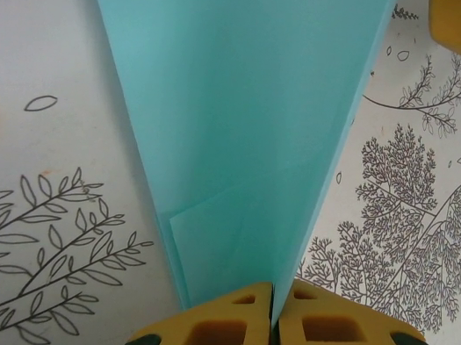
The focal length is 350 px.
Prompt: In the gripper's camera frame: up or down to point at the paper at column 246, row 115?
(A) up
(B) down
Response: A

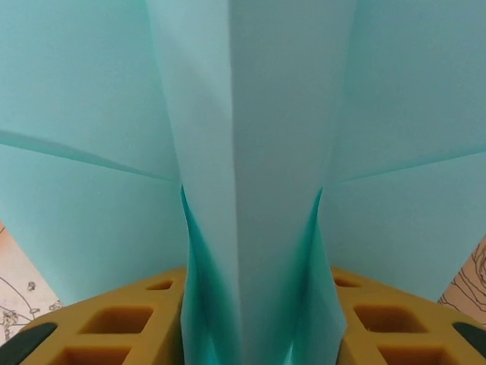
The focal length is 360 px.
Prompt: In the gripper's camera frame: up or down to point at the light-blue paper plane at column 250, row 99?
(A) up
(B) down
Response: A

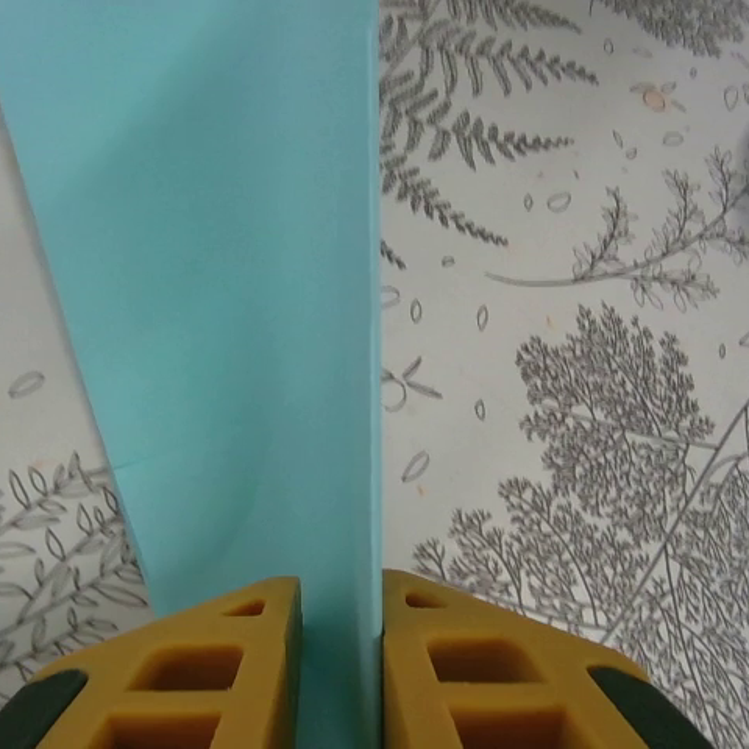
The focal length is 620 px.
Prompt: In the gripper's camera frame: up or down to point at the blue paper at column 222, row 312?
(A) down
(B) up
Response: B

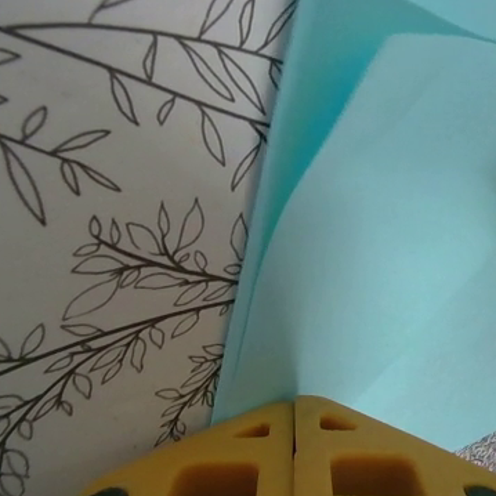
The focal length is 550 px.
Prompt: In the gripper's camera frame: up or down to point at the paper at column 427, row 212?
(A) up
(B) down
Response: A

